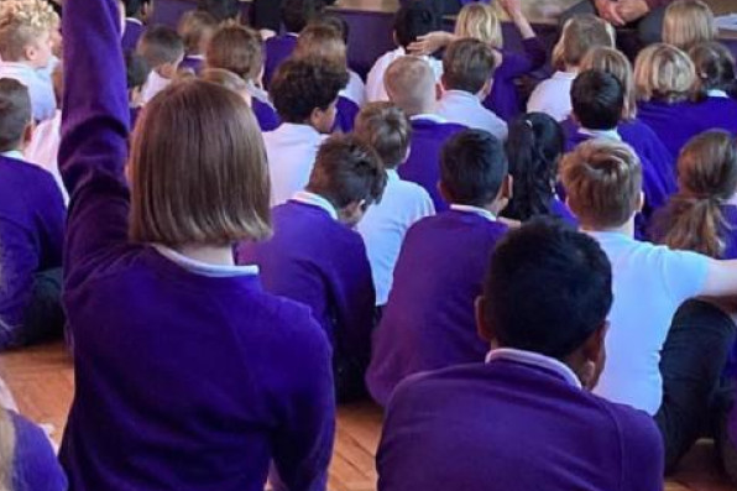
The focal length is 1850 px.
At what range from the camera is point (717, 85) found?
6.00m

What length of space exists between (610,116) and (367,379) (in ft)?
4.27

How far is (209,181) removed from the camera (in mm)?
2459

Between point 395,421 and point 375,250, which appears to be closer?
point 395,421

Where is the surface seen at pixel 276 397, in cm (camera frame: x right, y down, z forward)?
(-13, 21, 253)

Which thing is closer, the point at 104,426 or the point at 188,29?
the point at 104,426

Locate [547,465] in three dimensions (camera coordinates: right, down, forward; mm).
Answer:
(217, 267, 2259)

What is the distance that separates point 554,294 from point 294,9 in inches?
204

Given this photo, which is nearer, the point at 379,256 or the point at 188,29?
the point at 379,256

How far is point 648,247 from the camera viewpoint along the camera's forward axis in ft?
12.3

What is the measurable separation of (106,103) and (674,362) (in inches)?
73.6

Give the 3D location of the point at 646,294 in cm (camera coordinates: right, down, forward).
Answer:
(56, 10, 372)

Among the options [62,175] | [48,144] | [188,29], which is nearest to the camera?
[62,175]

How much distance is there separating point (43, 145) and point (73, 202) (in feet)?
8.48

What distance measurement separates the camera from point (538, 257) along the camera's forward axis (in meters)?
2.41

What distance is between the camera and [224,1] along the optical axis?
773 cm

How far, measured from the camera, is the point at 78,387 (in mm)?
2595

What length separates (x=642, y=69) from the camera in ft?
19.1

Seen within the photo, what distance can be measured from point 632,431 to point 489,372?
7.6 inches

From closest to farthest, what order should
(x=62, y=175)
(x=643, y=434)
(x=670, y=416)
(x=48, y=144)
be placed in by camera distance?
(x=643, y=434)
(x=62, y=175)
(x=670, y=416)
(x=48, y=144)

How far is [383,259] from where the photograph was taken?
458 centimetres

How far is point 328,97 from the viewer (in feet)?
16.2

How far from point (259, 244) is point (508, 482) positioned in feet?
6.48
